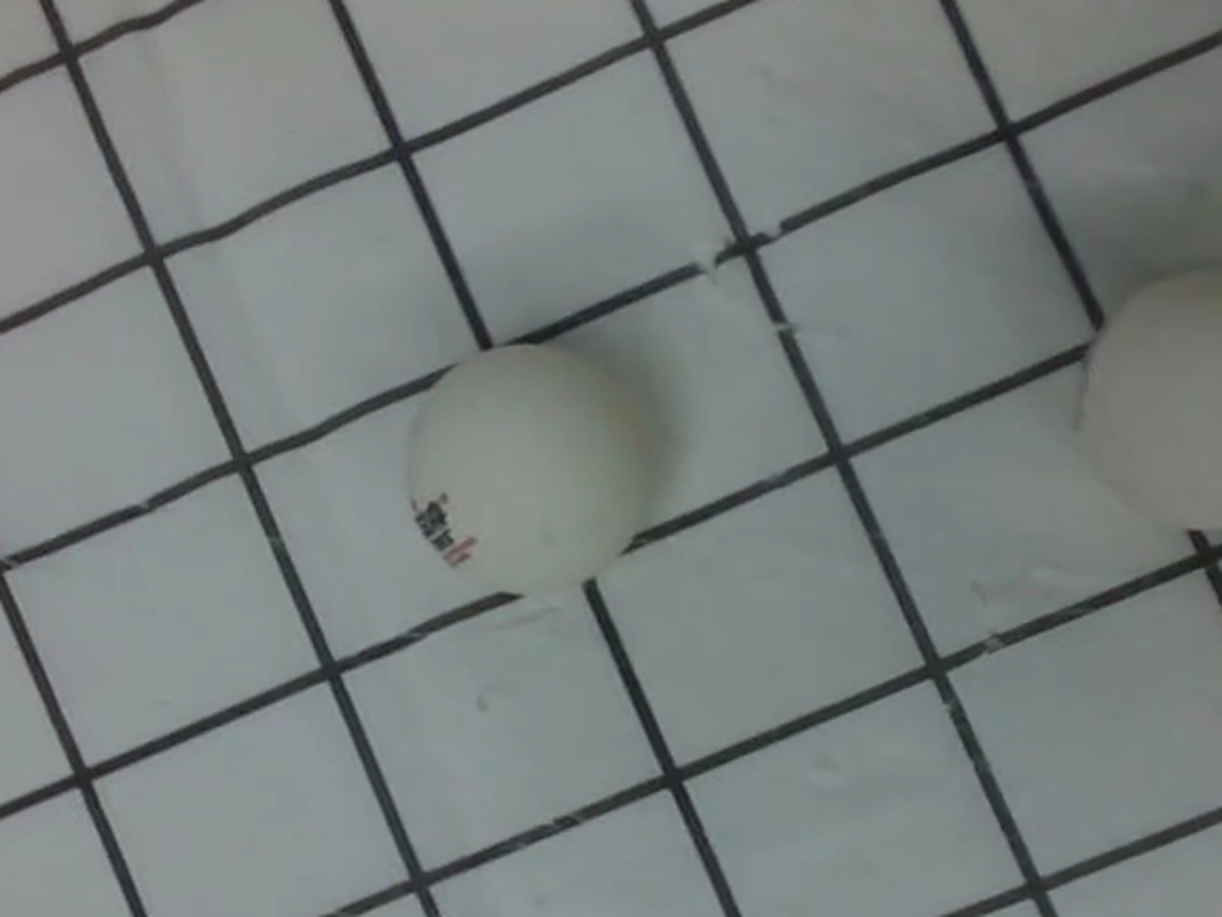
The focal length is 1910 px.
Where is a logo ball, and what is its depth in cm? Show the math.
Location: (526, 469)
Endpoints: (405, 471), (661, 471)
Size in the image = 661 - 405 = 256 px
True size ≈ 4.1 cm
Depth = focal length * true size / size in the image = 1910 * 4.1 / 256 = 30.6 cm
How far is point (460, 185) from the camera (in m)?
0.328
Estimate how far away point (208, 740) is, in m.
0.326
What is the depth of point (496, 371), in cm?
29.3
